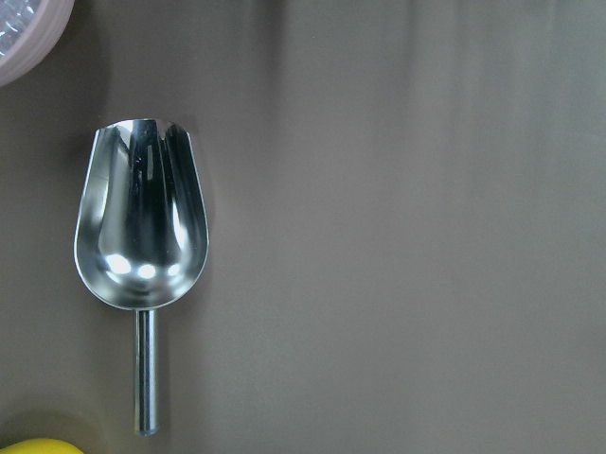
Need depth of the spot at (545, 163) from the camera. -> 38.1 centimetres
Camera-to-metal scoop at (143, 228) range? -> 33.1 centimetres
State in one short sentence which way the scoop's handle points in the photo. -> The scoop's handle points towards the bottom of the photo.
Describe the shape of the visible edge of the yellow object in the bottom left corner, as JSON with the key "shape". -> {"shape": "curved"}
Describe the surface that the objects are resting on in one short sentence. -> The objects are on a plain, smooth grey surface.
